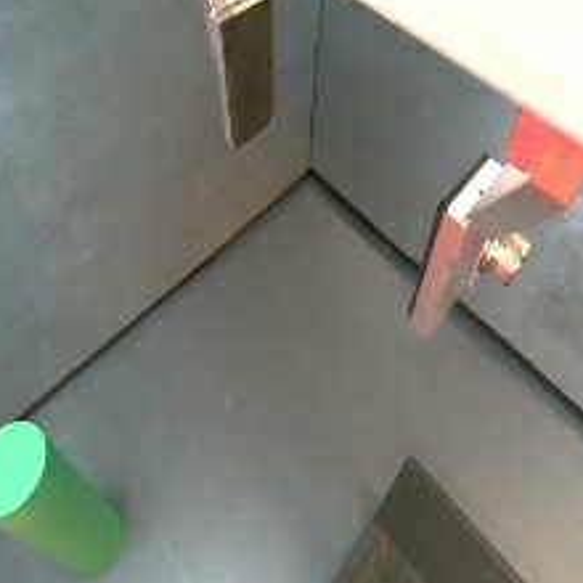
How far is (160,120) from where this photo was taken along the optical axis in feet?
1.097

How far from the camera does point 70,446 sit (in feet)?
0.955

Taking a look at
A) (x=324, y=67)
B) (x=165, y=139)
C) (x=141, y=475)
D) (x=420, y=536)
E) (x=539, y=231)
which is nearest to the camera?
(x=420, y=536)

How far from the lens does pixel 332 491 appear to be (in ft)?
0.898

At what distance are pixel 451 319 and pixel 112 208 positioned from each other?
0.903 feet

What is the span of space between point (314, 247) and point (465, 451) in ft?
0.574

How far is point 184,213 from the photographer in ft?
1.141

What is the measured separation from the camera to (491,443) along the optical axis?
28.6cm

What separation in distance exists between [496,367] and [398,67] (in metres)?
0.206

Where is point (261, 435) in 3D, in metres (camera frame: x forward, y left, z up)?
(0.292, 0.021, -0.076)

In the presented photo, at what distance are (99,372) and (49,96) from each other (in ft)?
0.504

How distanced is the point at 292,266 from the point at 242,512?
0.159m

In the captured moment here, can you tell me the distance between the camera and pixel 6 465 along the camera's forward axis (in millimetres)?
184

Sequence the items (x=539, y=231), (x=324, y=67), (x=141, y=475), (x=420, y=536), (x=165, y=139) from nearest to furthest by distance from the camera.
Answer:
(x=420, y=536), (x=141, y=475), (x=539, y=231), (x=165, y=139), (x=324, y=67)

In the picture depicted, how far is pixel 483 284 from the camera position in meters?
0.322

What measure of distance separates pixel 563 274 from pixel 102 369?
1.134 feet

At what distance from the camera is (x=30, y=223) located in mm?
293

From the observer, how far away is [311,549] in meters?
0.258

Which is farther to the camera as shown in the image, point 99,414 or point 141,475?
point 99,414

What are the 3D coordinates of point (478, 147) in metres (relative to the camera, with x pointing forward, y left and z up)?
(0.323, -0.148, 0.086)

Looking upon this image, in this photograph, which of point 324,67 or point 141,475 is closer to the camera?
point 141,475

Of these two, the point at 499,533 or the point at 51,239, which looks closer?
the point at 499,533

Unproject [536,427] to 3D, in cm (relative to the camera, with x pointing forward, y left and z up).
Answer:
(29.0, -17.5, -7.3)
